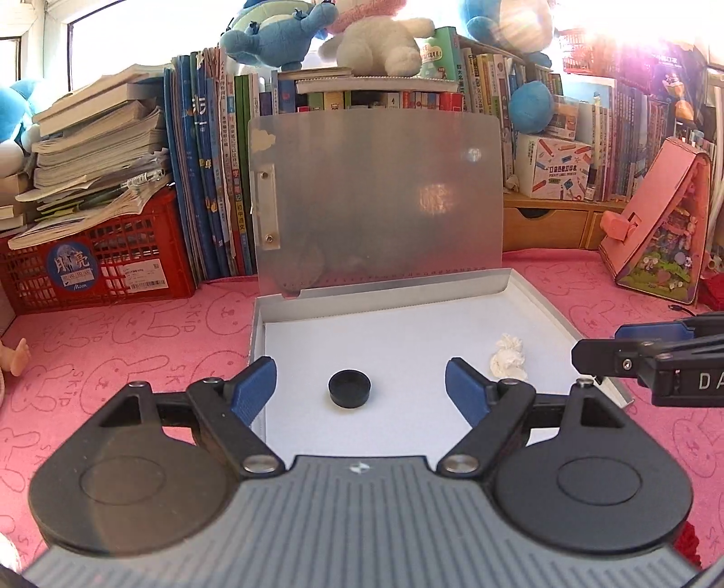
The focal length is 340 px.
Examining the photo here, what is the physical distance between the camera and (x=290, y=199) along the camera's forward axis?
1.238 feet

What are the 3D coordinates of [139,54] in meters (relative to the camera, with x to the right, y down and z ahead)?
(-0.410, -0.425, 0.412)

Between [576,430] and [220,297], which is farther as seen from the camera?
[220,297]

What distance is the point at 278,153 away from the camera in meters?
0.362

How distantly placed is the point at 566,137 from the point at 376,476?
1.789ft

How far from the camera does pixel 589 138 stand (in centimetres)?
42.4

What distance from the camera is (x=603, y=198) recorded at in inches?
18.80

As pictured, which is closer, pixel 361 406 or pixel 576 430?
pixel 576 430

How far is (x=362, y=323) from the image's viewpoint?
13.73 inches

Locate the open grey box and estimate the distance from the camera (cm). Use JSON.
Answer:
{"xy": [257, 335], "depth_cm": 29.7}

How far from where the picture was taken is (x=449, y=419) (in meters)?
0.245

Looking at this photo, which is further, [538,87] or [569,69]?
[569,69]

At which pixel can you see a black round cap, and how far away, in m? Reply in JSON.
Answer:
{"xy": [350, 388], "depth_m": 0.262}

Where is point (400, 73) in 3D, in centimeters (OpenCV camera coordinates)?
(5.0, -27.0, 37.2)

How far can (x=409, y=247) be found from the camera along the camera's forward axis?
41.6 cm

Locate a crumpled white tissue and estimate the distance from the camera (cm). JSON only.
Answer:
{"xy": [508, 358], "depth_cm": 27.4}

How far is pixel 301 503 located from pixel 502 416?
5.6 cm

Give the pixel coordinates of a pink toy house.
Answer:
(661, 226)

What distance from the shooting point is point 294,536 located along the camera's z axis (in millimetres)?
42

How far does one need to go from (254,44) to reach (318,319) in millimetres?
348

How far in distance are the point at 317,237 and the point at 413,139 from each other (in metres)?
0.165
